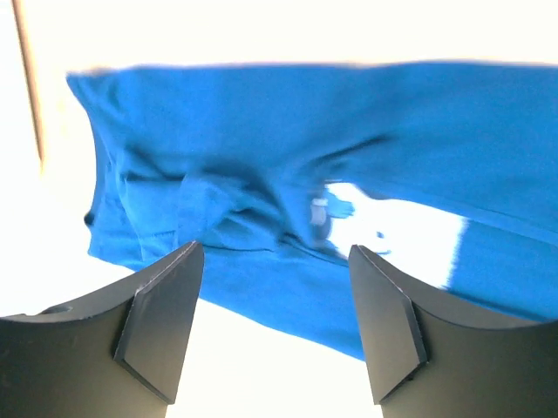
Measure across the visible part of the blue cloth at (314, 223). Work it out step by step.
Actual size ~ 22.5 cm
Endpoints: (312, 66), (317, 341)
Size in pixels = sqrt((317 - 312)**2 + (341 - 66)**2) = 275 px
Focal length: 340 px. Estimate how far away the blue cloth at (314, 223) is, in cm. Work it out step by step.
Distance from the camera = focal length * actual size / size in pixels = 340 * 22.5 / 275 = 27.8 cm
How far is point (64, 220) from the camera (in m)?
0.42
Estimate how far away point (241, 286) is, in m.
0.32
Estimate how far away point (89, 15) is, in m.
0.32
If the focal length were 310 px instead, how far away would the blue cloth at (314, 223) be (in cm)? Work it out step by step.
Distance from the camera = focal length * actual size / size in pixels = 310 * 22.5 / 275 = 25.4 cm
